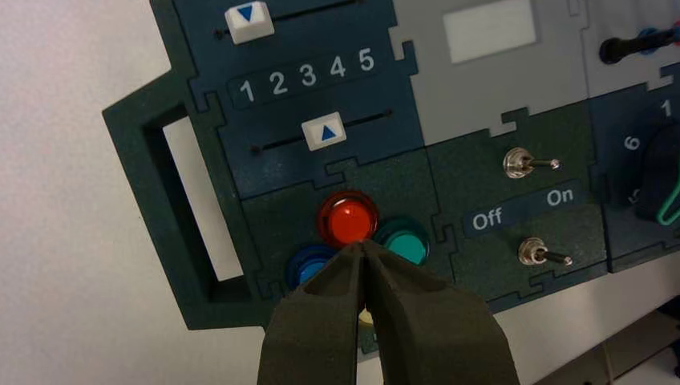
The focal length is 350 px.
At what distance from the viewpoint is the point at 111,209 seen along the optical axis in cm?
24.7

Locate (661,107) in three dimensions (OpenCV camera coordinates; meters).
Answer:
(0.187, -0.050, 0.199)

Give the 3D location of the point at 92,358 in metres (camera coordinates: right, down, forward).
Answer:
(-0.188, 0.127, 0.262)

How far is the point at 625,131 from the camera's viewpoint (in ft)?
0.651

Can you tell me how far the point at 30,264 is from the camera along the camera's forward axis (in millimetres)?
245

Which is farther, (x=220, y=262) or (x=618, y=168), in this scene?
(x=220, y=262)

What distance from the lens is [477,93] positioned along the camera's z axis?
182 millimetres

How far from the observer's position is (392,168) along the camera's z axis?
0.594 ft

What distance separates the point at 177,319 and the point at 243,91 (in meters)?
0.196

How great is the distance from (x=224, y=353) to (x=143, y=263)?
96mm

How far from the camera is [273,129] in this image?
169mm

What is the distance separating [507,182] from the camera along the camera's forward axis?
192mm

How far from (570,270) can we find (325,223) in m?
0.154

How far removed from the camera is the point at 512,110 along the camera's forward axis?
186 mm

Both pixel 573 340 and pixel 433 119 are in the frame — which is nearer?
pixel 433 119

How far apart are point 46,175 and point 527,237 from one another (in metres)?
0.315

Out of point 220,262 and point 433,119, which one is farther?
point 220,262

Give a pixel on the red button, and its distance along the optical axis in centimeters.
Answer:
(349, 219), 17.3 centimeters
